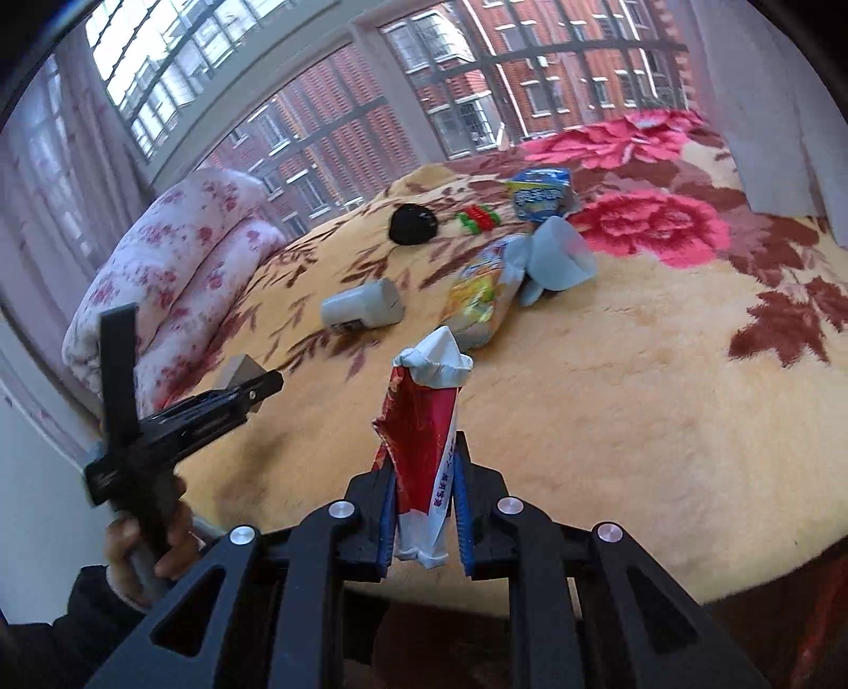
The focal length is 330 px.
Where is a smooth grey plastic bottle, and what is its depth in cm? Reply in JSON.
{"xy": [366, 310], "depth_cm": 31.9}
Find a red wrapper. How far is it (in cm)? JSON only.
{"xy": [424, 419], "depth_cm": 10.4}
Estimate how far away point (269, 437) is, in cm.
26.9
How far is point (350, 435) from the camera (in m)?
0.23
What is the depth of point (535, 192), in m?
0.32
